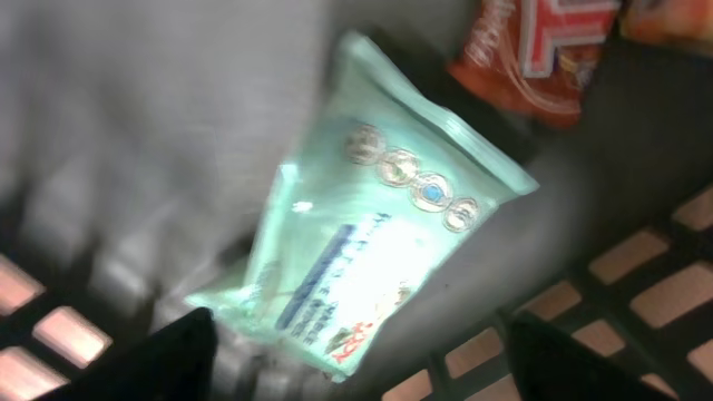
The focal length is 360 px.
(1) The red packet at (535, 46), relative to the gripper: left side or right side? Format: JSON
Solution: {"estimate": "right"}
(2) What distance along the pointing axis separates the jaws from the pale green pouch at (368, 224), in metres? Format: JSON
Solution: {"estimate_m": 0.045}
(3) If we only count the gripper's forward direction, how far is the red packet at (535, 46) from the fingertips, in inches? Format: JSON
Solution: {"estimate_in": 2.4}
